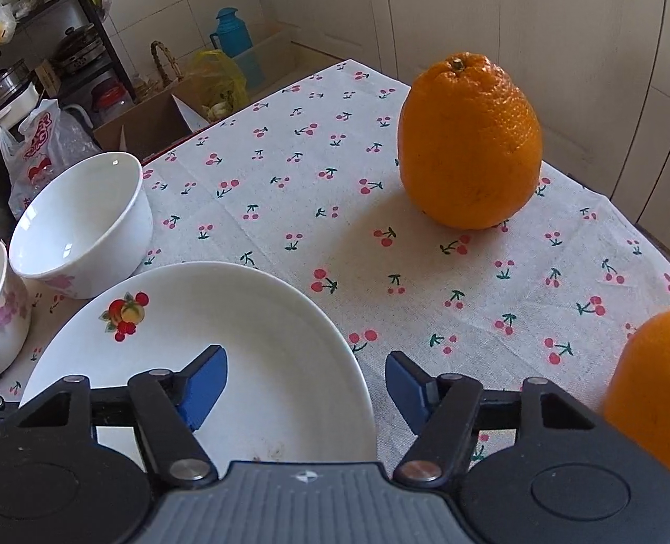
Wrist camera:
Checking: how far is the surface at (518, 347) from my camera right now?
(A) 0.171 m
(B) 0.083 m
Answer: (A)
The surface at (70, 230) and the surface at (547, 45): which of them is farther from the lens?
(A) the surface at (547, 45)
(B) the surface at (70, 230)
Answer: (A)
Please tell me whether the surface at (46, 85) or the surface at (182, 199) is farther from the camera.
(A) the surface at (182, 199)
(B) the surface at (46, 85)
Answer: (B)
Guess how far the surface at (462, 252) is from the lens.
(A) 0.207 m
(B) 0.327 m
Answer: (A)
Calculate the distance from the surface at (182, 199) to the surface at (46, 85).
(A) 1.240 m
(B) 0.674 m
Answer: (A)
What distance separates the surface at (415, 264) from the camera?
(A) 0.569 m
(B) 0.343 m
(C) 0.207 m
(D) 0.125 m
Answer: (C)
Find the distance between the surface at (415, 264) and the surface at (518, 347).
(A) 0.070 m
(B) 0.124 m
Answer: (A)
